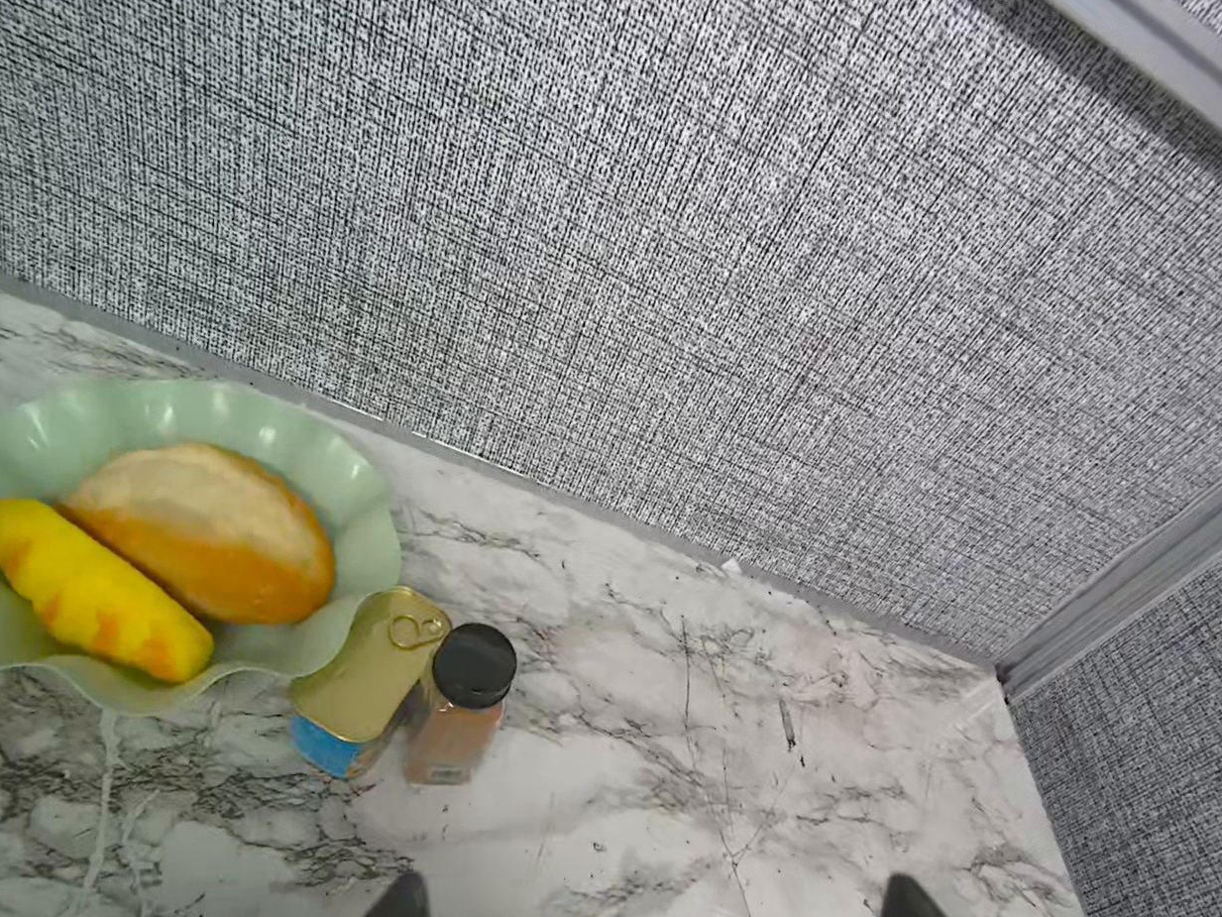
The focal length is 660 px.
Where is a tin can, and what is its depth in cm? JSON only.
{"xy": [352, 696], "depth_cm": 36.9}
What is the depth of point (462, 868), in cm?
37.7
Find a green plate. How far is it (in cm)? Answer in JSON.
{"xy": [28, 452], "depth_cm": 37.7}
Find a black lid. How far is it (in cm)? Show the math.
Location: (477, 654)
Opposite edges: (439, 648), (510, 683)
Span in pixels = √((510 − 439)² + (683 − 648)²) = 79 px
Physical span ≈ 4.1 cm
Distance from the camera = focal length × physical span / span in pixels = 660 × 4.1 / 79 = 34.3 cm
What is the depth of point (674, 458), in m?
0.634
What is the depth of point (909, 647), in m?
0.702
